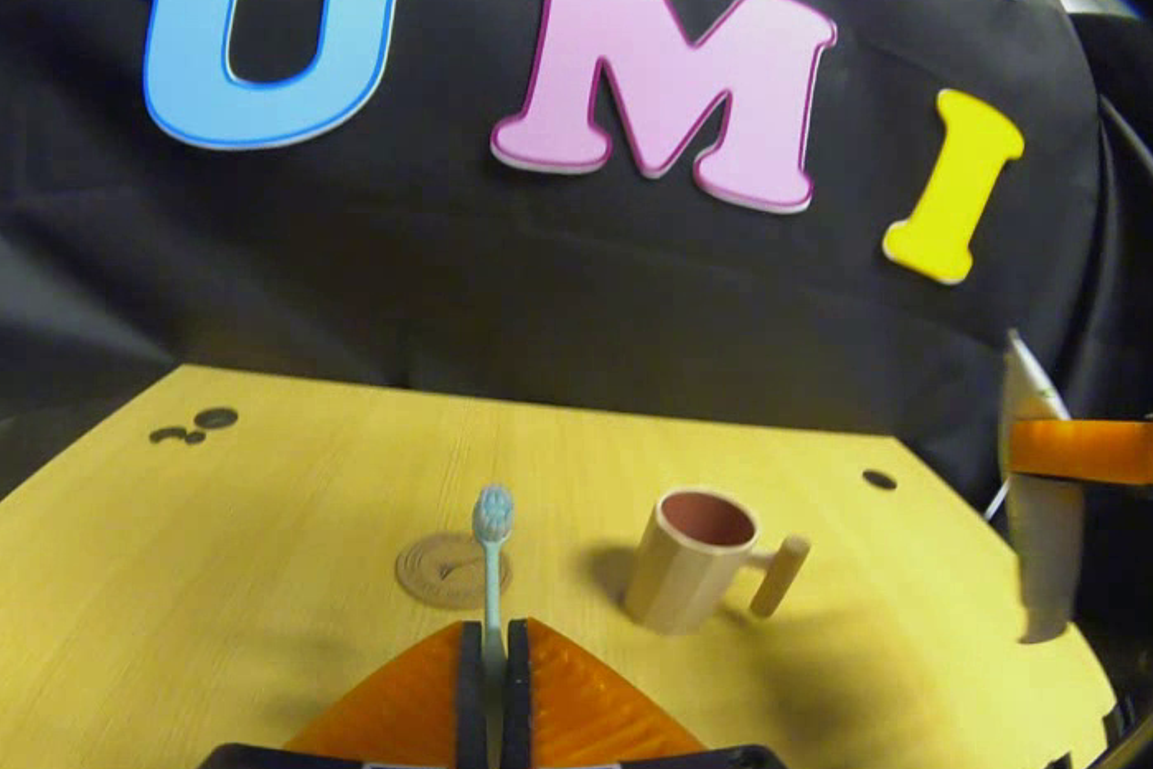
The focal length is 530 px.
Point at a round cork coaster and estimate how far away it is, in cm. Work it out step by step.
Pixel: (446, 560)
Opposite edges: (396, 570), (484, 570)
Size in pixels = 484 - 396 = 88 px
True size ≈ 6.9 cm
Distance = focal length * true size / size in pixels = 530 * 6.9 / 88 = 41.6 cm
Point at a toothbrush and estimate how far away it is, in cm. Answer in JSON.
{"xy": [497, 510], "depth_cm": 15.9}
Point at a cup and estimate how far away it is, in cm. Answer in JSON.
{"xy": [703, 527], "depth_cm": 36.1}
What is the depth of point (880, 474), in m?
0.580
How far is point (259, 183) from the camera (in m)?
0.491
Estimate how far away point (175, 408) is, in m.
0.559
